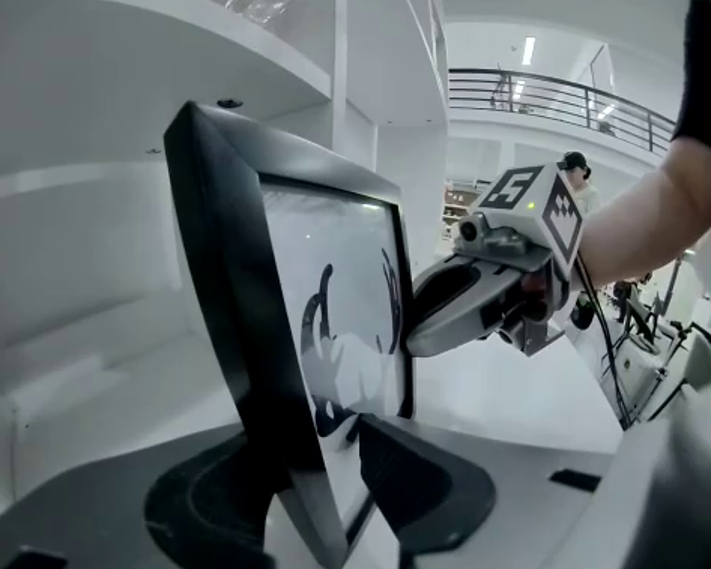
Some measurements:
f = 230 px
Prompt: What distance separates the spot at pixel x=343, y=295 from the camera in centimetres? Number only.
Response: 9.6

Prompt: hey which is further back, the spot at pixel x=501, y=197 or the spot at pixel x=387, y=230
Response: spot at pixel x=501, y=197

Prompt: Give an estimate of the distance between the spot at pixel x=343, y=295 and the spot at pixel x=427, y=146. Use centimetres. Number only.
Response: 80.2

